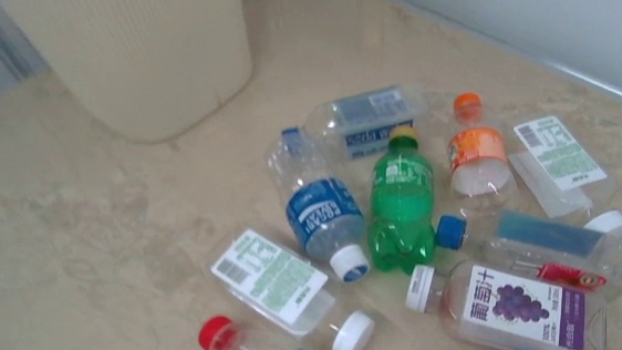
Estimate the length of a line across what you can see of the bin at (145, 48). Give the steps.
Actual span ≈ 22.2 cm
Edge pixels: (41, 55), (250, 55)
Span in the image = 250 − 41 = 209 px
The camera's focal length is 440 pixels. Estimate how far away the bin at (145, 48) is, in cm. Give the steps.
Distance from the camera = focal length × actual span ÷ span in the image = 440 × 22.2 ÷ 209 = 46.7 cm
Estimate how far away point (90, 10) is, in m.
0.378
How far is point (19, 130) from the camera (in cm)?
55.0
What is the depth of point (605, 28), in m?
0.582
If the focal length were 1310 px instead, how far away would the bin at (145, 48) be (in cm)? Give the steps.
Distance from the camera = focal length × actual span ÷ span in the image = 1310 × 22.2 ÷ 209 = 139.1 cm
